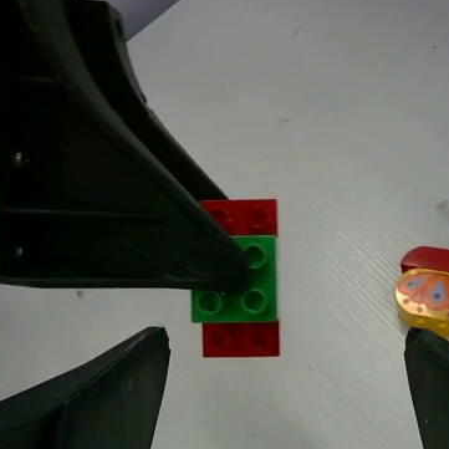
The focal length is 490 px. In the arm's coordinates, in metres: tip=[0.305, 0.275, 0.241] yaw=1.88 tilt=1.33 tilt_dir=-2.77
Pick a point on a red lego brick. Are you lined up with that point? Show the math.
Red lego brick: at (226, 340)
Going straight down, the gripper lands at: (369, 441)
Offset right in the image ≈ -0.030 m
Offset up in the image ≈ 0.012 m
Image right, in the arm's axes = (cos(yaw), sin(yaw)) = (cos(1.88), sin(1.88)) = (-0.304, 0.953)
Image up, in the arm's axes = (-sin(yaw), cos(yaw)) = (-0.953, -0.304)
Move = offset right × image right + offset up × image up = -0.030 × (-0.304, 0.953) + 0.012 × (-0.953, -0.304) = (-0.002, -0.032) m
New position = tip + move = (0.305, 0.275) + (-0.002, -0.032) = (0.303, 0.243) m
Distance to move = √((-0.002)² + (-0.032)²) = 0.032 m
Lined up (within 0.02 m)? 0.032 ≥ 0.02, so no
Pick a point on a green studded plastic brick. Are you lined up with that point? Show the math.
Green studded plastic brick: at (254, 305)
Going straight down, the gripper lands at: (369, 441)
Offset right in the image ≈ -0.015 m
Offset up in the image ≈ 0.018 m
Image right, in the arm's axes = (cos(yaw), sin(yaw)) = (cos(1.88), sin(1.88)) = (-0.304, 0.953)
Image up, in the arm's axes = (-sin(yaw), cos(yaw)) = (-0.953, -0.304)
Move = offset right × image right + offset up × image up = -0.015 × (-0.304, 0.953) + 0.018 × (-0.953, -0.304) = (-0.013, -0.020) m
New position = tip + move = (0.305, 0.275) + (-0.013, -0.020) = (0.292, 0.255) m
Distance to move = √((-0.013)² + (-0.020)²) = 0.024 m
Lined up (within 0.02 m)? 0.024 ≥ 0.02, so no
